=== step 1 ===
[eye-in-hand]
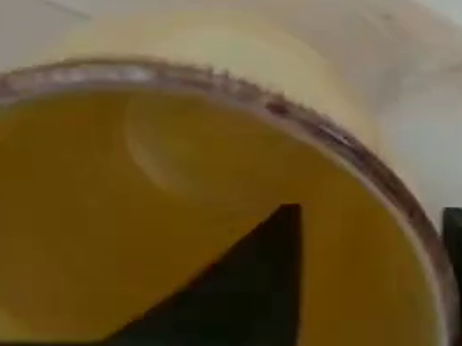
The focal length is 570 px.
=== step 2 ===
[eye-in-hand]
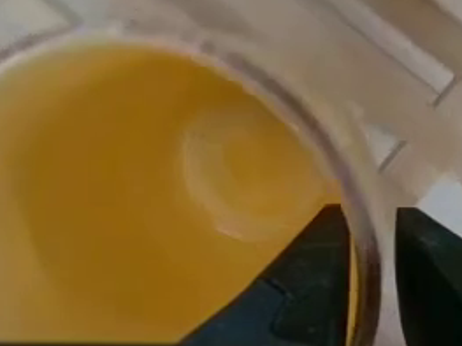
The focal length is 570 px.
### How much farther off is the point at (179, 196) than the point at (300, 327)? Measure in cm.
11.2 centimetres.

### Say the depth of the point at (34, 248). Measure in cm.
14.1 centimetres.

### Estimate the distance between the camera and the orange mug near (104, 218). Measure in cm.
15.6 centimetres.

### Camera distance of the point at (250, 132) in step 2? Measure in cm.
17.2 centimetres.

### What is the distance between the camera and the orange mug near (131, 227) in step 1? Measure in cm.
15.8 centimetres.

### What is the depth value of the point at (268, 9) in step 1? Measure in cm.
16.1 centimetres.

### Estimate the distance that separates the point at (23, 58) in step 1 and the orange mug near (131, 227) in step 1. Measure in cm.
5.9 centimetres.

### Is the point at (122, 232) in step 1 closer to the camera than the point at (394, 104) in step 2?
Yes.

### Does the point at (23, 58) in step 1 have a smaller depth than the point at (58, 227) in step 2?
No.

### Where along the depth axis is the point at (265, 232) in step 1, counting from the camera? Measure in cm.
9.3 centimetres.

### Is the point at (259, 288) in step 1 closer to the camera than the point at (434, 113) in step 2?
Yes.

